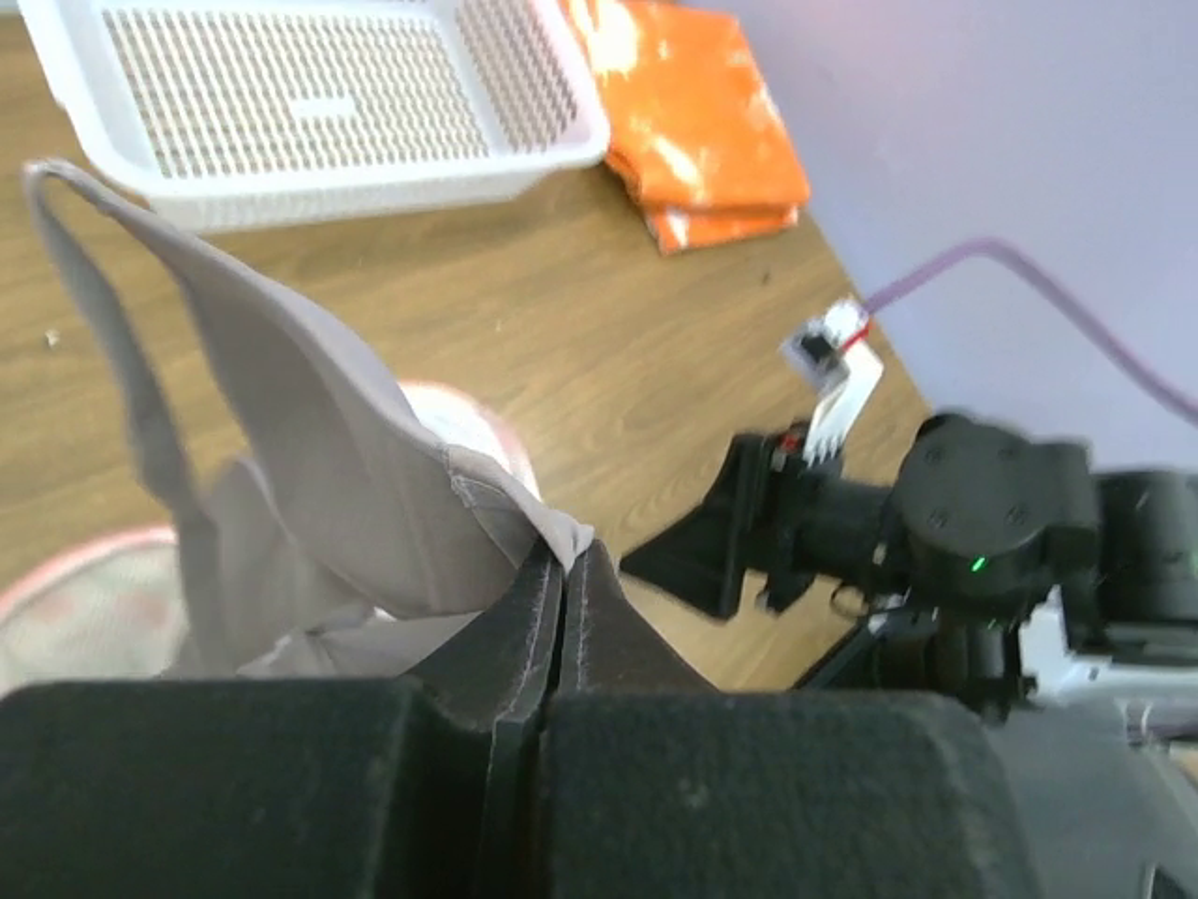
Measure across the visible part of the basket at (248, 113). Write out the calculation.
True span ≈ 34.5 cm
Edges: (70, 116), (605, 116)
Span in the image = 605 - 70 = 535 px
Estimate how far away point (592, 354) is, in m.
0.621
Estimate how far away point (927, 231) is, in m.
0.756
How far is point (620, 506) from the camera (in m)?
0.588
